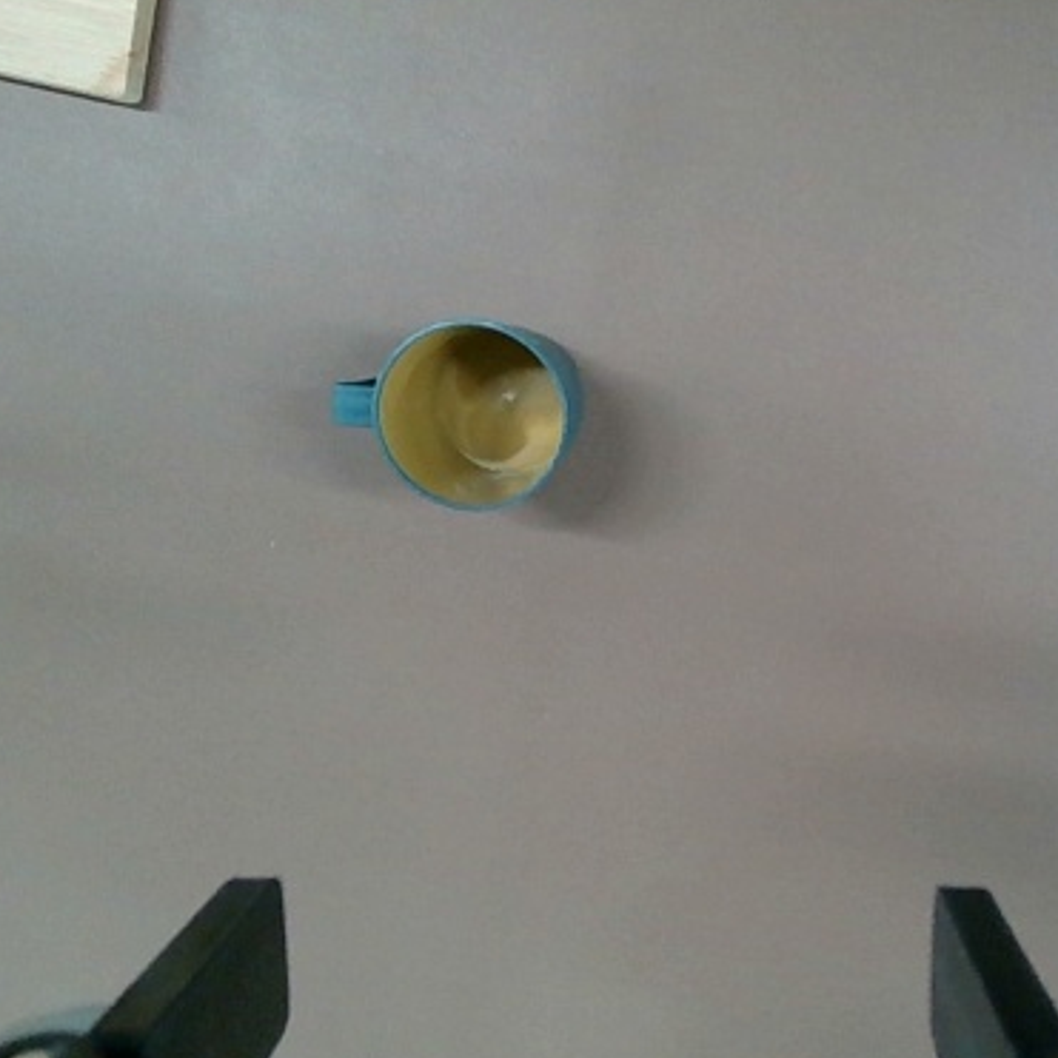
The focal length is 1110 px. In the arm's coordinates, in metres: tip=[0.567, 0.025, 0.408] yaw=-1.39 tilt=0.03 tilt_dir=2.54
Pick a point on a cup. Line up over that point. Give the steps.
Cup: pixel (477, 417)
Going straight down, the gripper lands at: (679, 518)
Error right in the picture ≈ -0.100 m
Error up in the picture ≈ 0.052 m
Picture right, in the arm's axes = (cos(yaw), sin(yaw)) = (cos(-1.39), sin(-1.39)) = (0.180, -0.984)
Picture up, in the arm's axes = (-sin(yaw), cos(yaw)) = (0.984, 0.180)
Move = error right × picture right + error up × picture up = -0.100 × (0.180, -0.984) + 0.052 × (0.984, 0.180) = (0.033, 0.108) m
New position = tip + move = (0.567, 0.025) + (0.033, 0.108) = (0.600, 0.133) m
Length of the move = √(0.033² + 0.108²) = 0.113 m
Lined up before moving (within 0.02 m)? 0.113 ≥ 0.02, so no
